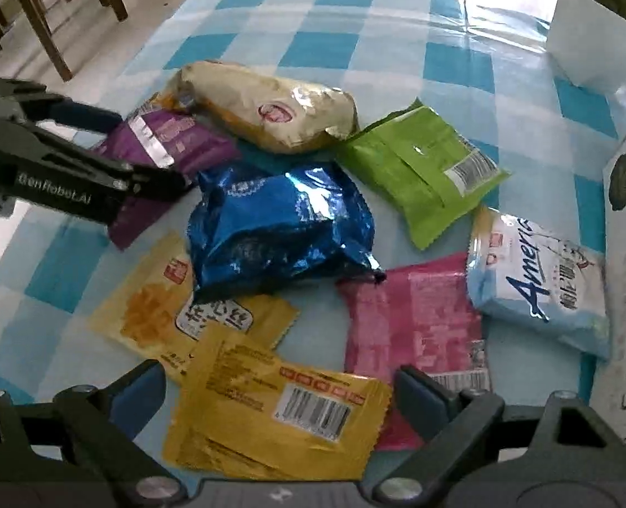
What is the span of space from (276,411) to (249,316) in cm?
5.8

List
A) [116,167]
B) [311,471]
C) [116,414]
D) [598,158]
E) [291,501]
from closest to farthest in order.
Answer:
[291,501] → [116,414] → [311,471] → [116,167] → [598,158]

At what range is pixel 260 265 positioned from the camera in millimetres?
165

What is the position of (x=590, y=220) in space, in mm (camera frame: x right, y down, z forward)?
(169, -22, 209)

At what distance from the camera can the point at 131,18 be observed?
1030 mm

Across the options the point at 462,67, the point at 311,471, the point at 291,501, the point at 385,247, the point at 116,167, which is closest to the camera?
the point at 291,501

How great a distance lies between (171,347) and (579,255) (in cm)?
20.7

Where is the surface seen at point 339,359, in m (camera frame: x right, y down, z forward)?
(0.012, 0.047, 0.181)

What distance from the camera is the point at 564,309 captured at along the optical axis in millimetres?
154

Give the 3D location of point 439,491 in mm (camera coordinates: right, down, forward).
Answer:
(21, 38, 56)

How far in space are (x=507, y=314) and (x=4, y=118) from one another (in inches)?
9.79

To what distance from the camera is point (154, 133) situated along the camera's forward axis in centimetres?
22.9

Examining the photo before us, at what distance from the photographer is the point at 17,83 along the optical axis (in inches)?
7.81

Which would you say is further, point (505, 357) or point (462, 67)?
point (462, 67)

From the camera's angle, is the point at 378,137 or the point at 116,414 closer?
the point at 116,414

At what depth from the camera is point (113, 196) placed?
6.26 inches

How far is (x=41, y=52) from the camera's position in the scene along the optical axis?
3.400ft

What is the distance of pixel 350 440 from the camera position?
0.132 meters

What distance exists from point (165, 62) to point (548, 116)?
320mm

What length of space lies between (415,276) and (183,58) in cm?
28.4

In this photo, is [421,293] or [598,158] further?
[598,158]

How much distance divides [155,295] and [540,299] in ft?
0.588

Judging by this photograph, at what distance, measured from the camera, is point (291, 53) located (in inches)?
11.94
